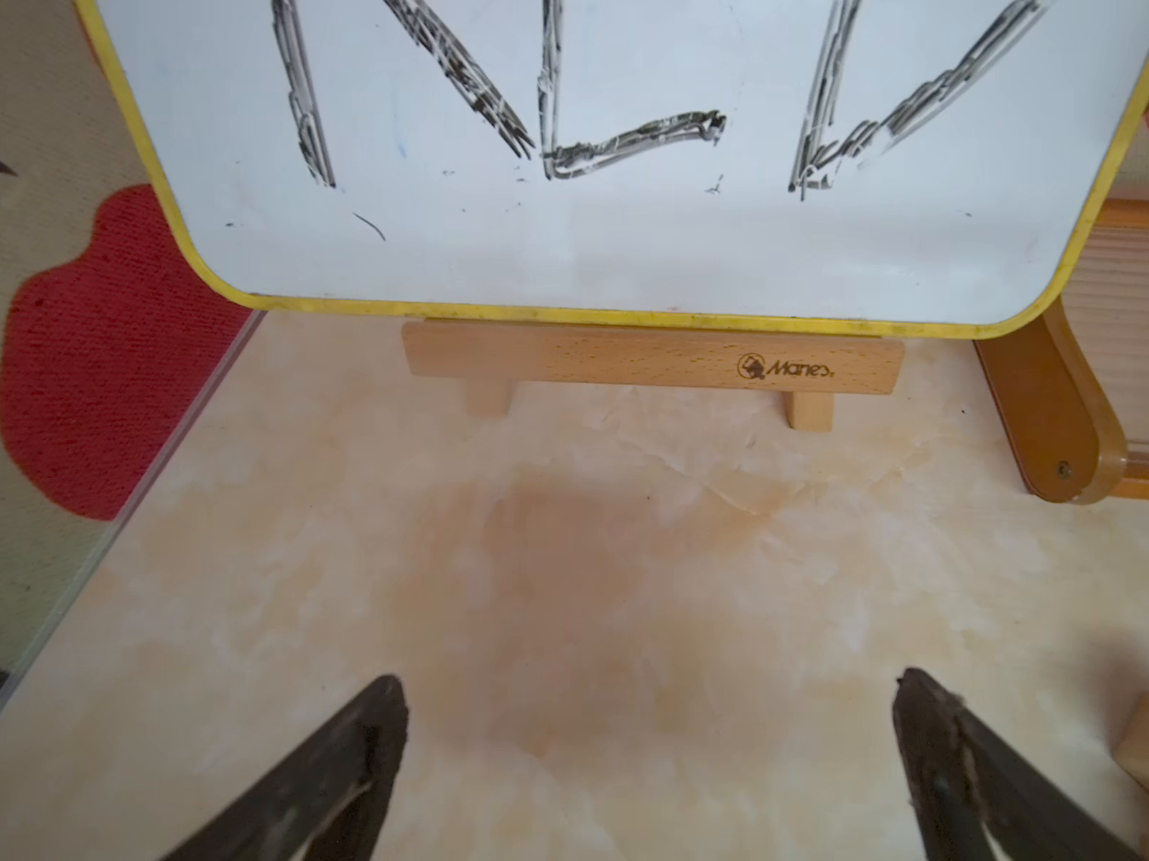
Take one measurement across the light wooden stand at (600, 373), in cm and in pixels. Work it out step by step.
Physical span ≈ 19.0 cm
Edge pixels: (409, 366), (894, 386)
Span in pixels = sqrt((894 - 409)^2 + (386 - 366)^2) = 485 px
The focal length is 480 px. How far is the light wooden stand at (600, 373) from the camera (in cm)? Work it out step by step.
Depth = focal length * physical span / span in pixels = 480 * 19.0 / 485 = 18.8 cm
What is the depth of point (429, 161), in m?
0.18
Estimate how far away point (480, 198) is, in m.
0.18
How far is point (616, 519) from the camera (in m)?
0.21
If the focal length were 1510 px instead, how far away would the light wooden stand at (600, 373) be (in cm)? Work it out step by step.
Depth = focal length * physical span / span in pixels = 1510 * 19.0 / 485 = 59.2 cm
